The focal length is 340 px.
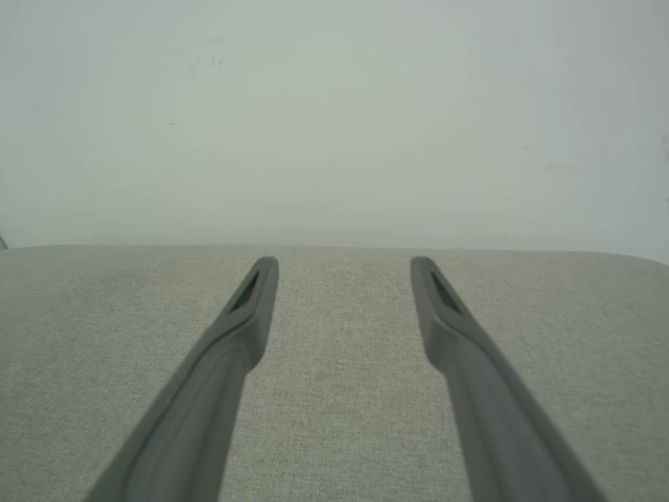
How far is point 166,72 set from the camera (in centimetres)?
55.5

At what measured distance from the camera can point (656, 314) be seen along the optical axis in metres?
0.321

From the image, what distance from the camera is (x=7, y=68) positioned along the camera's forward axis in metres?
0.590

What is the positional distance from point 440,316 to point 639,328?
0.343 metres

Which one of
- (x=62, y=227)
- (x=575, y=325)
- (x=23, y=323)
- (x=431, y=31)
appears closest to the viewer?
(x=575, y=325)

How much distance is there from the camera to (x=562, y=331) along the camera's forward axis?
30.3cm

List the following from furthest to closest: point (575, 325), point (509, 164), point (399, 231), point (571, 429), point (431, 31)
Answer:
point (399, 231), point (509, 164), point (431, 31), point (575, 325), point (571, 429)

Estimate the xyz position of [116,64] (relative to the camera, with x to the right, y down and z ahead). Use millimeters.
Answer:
(-365, -312, 561)

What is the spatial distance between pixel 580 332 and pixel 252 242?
550 millimetres

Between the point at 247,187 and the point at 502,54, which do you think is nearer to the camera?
the point at 502,54

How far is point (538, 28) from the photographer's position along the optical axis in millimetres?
452

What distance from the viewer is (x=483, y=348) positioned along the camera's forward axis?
72 mm

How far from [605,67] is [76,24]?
2.682 feet

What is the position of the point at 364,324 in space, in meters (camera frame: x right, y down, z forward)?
(0.028, 0.069, 0.322)

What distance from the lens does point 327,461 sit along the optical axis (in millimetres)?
217

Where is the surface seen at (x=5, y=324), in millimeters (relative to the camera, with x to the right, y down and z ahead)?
(-357, 80, 362)

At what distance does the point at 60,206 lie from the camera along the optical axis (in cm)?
72.0

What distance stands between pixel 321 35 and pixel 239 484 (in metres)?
0.544

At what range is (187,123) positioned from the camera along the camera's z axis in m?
0.590

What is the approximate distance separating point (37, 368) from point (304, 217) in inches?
17.07

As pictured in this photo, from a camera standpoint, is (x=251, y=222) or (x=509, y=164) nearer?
(x=509, y=164)

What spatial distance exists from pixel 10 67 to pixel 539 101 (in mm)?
897

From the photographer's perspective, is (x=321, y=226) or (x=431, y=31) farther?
(x=321, y=226)
